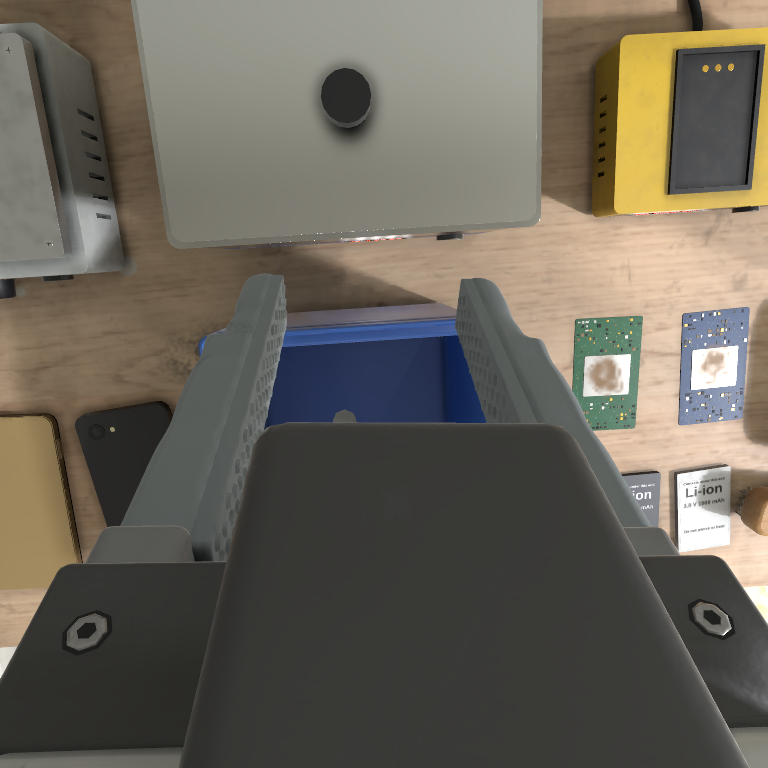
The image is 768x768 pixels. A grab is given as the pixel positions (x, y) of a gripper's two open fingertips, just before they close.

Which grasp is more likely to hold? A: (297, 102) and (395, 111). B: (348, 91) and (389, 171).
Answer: A

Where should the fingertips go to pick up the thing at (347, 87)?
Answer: [[299, 110], [394, 102]]

